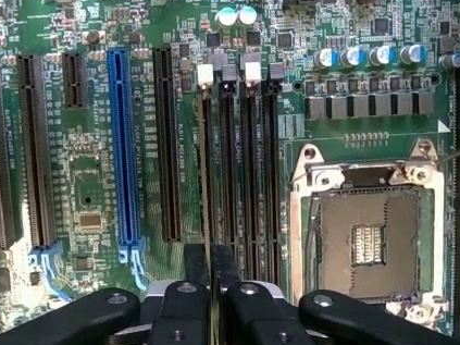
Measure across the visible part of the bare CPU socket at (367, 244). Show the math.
Actual size ≈ 4.9 cm
Endpoints: (319, 244), (417, 245)
Apparent size = sqrt((417 - 319)^2 + (245 - 244)^2) = 98 px
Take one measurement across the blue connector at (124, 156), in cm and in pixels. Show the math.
Actual size ≈ 9.3 cm
Endpoints: (117, 48), (131, 251)
Apparent size = sqrt((131 - 117)^2 + (251 - 48)^2) = 203 px
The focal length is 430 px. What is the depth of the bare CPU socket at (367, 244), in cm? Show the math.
Distance = focal length * actual size / apparent size = 430 * 4.9 / 98 = 21.5 cm
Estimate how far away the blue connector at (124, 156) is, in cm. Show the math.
Distance = focal length * actual size / apparent size = 430 * 9.3 / 203 = 19.7 cm
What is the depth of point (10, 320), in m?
0.212
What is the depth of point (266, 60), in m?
0.203
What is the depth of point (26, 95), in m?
0.193
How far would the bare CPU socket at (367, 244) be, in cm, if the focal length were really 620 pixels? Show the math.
Distance = focal length * actual size / apparent size = 620 * 4.9 / 98 = 31.0 cm
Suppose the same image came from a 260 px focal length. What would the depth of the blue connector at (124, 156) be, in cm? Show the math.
Distance = focal length * actual size / apparent size = 260 * 9.3 / 203 = 11.9 cm
